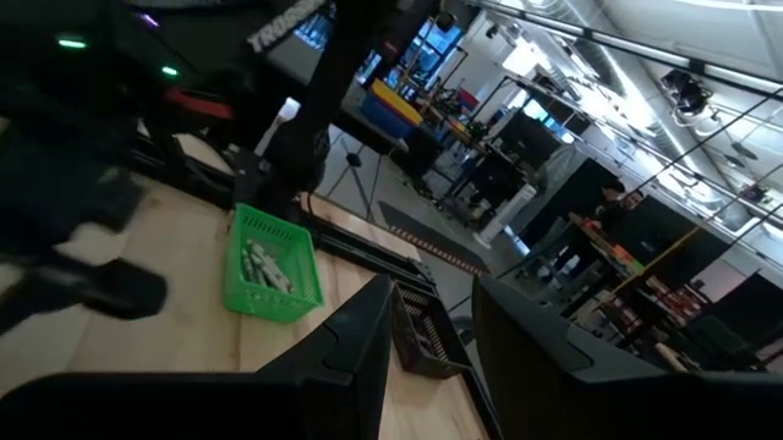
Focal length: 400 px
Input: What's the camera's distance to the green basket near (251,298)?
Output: roughly 0.449 m
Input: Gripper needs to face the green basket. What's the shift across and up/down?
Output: 0.175 m left; 0.184 m down
